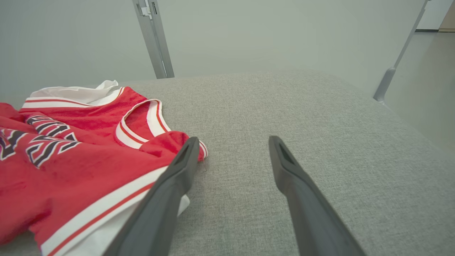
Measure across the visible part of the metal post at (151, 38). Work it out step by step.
Physical span: about 7.4 cm
Endpoints: (144, 40), (164, 35)
Span in pixels = sqrt((164 - 144)^2 + (40 - 35)^2) = 21 px
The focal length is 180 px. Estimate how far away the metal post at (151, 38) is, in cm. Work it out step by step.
Depth = focal length * physical span / span in pixels = 180 * 7.4 / 21 = 63.4 cm
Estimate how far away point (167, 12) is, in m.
0.586
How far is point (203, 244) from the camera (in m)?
0.143
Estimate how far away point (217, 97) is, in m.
0.315
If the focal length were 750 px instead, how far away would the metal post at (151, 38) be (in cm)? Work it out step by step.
Depth = focal length * physical span / span in pixels = 750 * 7.4 / 21 = 264.3 cm
